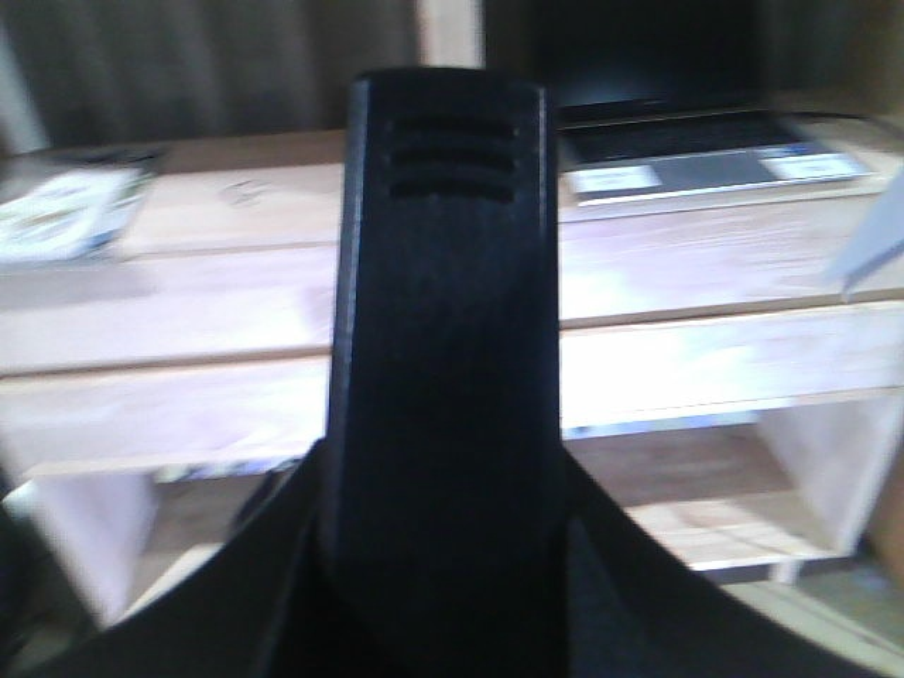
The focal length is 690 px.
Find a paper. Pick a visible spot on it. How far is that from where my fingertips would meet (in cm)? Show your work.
Where the fingertips would meet: at (434, 480), depth: about 12.0 cm
Paper: at (601, 180), depth: about 76.8 cm
Ahead = object depth - fingertip depth = 76.8 - 12.0 = 64.8 cm
Right of the fingertips: about 18.6 cm
Down from the fingertips: about -17.1 cm
Distance = sqrt(ahead^2 + right^2 + down^2) = sqrt(64.8^2 + 18.6^2 + (-17.1)^2) = 69.6 cm
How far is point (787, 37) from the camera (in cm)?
103.6
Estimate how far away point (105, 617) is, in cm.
102.4
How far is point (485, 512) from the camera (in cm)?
9.2
